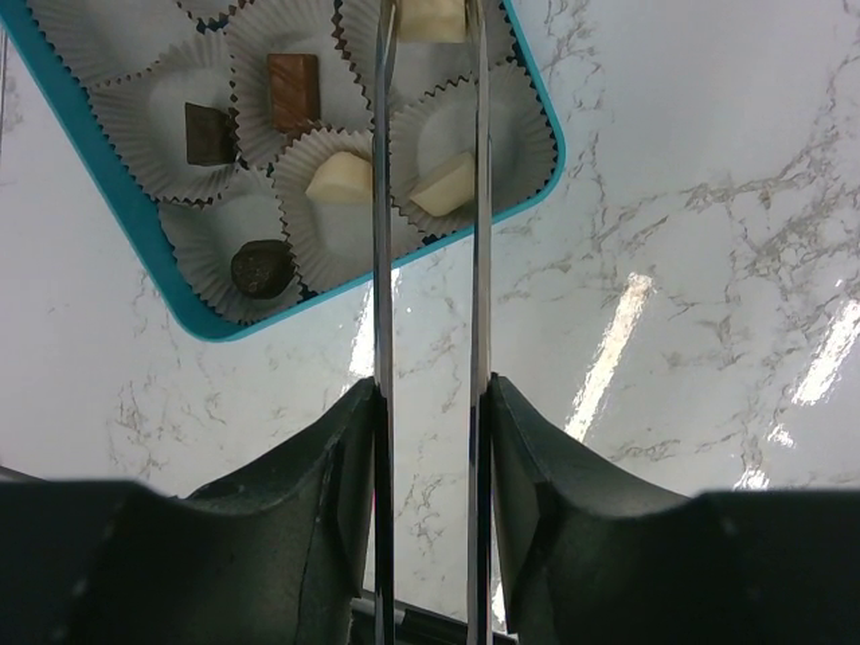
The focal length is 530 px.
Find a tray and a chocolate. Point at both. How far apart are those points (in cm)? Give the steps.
Tray: at (136, 211), depth: about 23.9 cm
Chocolate: at (293, 73), depth: about 23.8 cm
Offset in the image plane: about 9.6 cm
Depth offset = 23.9 - 23.8 = 0.1 cm
Straight-line distance = sqrt(offset in the image plane^2 + depth offset^2) = sqrt(9.6^2 + 0.1^2) = 9.6 cm
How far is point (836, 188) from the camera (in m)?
0.25
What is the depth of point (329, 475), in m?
0.08
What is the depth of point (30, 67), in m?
0.21
